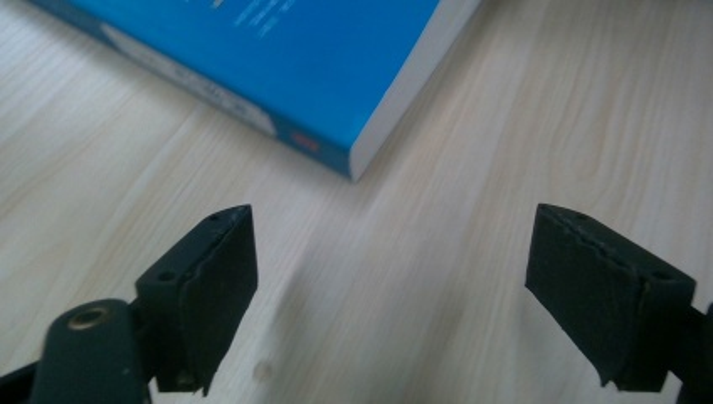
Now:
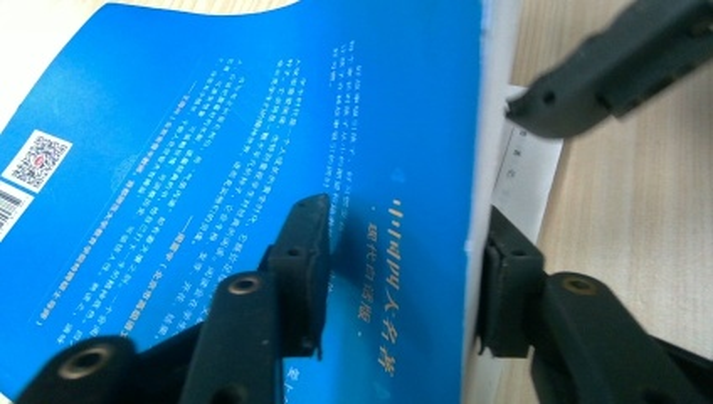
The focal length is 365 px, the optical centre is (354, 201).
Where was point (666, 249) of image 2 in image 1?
[566, 18]
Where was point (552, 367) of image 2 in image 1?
on the gripper
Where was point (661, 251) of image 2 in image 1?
[563, 18]
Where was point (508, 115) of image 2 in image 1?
moved
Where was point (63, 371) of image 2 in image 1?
on the gripper
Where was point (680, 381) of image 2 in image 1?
on the gripper
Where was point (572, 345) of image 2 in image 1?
on the gripper
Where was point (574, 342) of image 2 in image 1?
on the gripper
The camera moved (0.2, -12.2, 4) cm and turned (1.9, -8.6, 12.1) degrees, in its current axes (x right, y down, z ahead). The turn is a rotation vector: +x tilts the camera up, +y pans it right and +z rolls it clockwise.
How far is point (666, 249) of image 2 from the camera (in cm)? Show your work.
In image 1: (566, 18)
Lens distortion: small
Without the rotation = (566, 18) rotated by (-1.9, 8.6, -12.1) degrees = (594, -33)
Parallax in y = -33 - 249 = -282 px
Pixels from centre = -33 - 201 = -234 px
Depth = (focal length * move down - pixels from centre * move ahead) / parallax = (365 * (-12.2) - (-234) * 4) / (-282) = (-4453 - (-936)) / (-282) = -3517 / (-282) = 12.5 cm
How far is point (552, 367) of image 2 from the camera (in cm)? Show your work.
In image 1: it moves with the camera, so can't triangulate
Depth: about 6.3 cm
